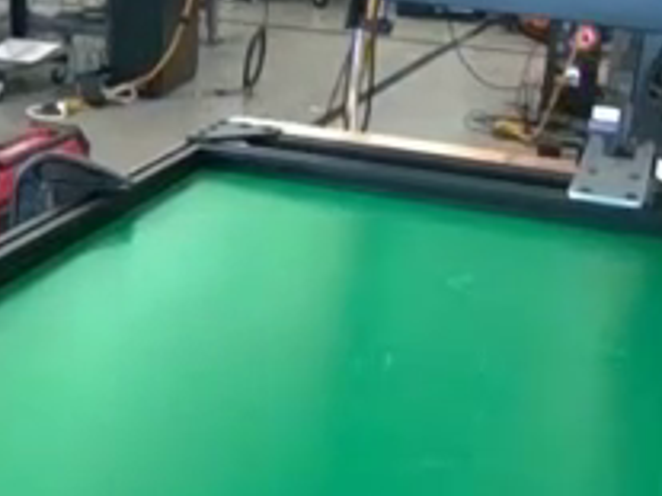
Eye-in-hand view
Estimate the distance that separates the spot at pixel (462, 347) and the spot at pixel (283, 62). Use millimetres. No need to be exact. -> My estimate is 3914 mm.
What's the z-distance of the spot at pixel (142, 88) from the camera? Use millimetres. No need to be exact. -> Around 3698 mm.
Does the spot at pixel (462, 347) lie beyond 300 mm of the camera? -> yes
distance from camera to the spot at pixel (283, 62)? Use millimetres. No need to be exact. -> Its depth is about 4360 mm.
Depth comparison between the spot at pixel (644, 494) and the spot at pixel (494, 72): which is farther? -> The spot at pixel (494, 72) is deeper.
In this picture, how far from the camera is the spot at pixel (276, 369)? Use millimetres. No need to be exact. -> That's 506 mm.
